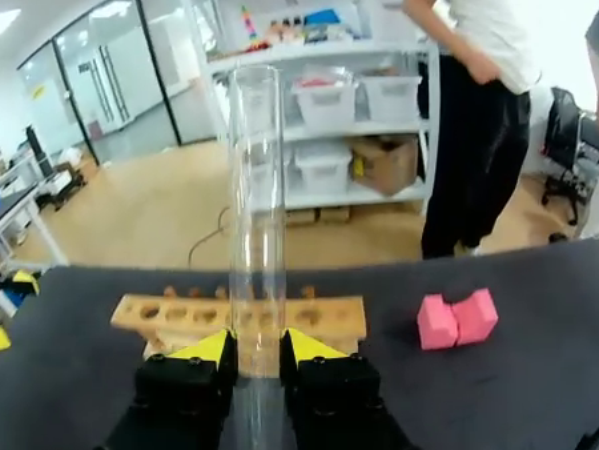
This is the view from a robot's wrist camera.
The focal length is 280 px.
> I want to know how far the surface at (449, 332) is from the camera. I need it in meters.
0.242
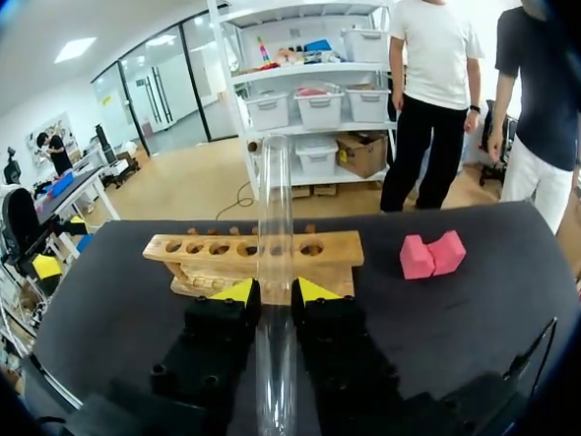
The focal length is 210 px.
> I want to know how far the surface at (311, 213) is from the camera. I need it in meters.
1.514
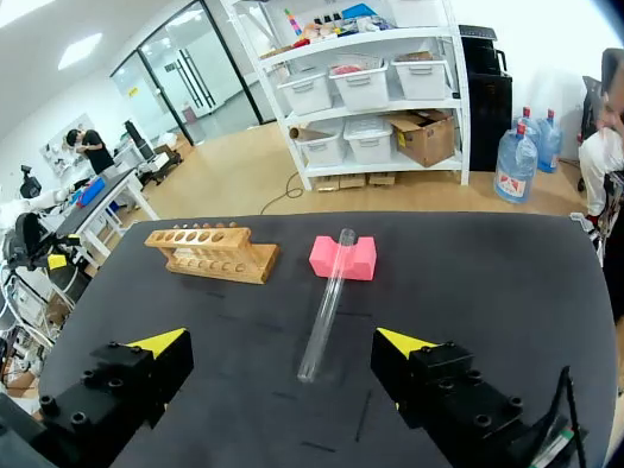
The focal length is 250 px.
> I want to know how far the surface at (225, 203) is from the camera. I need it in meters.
2.153
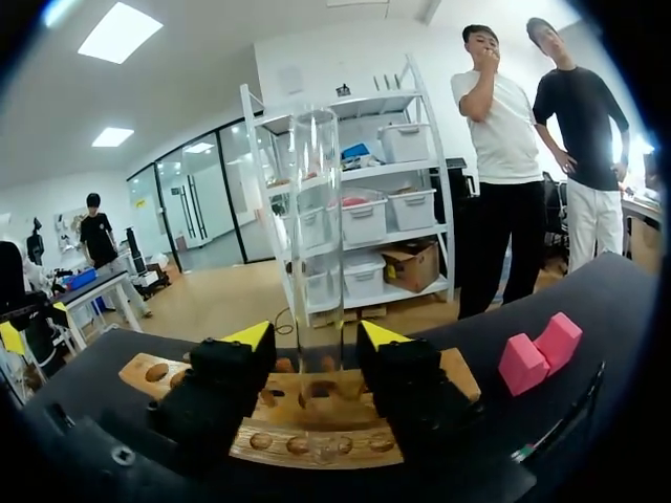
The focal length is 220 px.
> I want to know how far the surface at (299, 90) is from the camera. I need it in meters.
1.531
